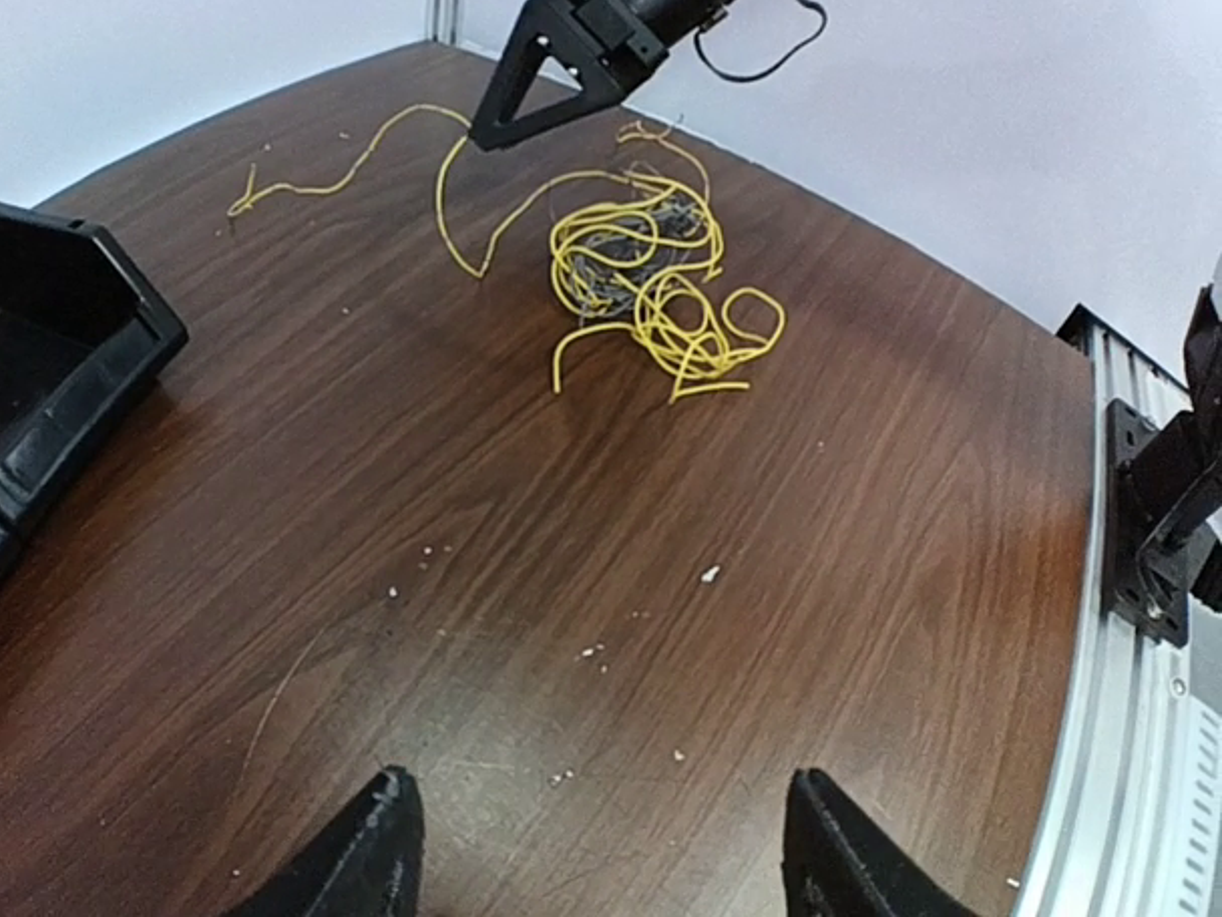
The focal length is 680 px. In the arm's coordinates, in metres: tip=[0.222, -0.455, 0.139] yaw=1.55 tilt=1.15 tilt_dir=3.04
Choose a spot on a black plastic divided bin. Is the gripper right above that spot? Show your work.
Black plastic divided bin: pixel (53, 332)
Spot straight below the gripper: (540, 877)
Gap right in the picture ≈ -0.284 m
Gap up in the picture ≈ 0.213 m
Picture right, in the arm's axes = (cos(yaw), sin(yaw)) = (cos(1.55), sin(1.55)) = (0.021, 1.000)
Picture up, in the arm's axes = (-sin(yaw), cos(yaw)) = (-1.000, 0.021)
Move = gap right × picture right + gap up × picture up = -0.284 × (0.021, 1.000) + 0.213 × (-1.000, 0.021) = (-0.219, -0.280) m
Goal = tip + move = (0.222, -0.455) + (-0.219, -0.280) = (0.003, -0.735) m
Length of the move = √((-0.219)² + (-0.280)²) = 0.355 m
Lined up (within 0.02 m)? 0.355 ≥ 0.02, so no
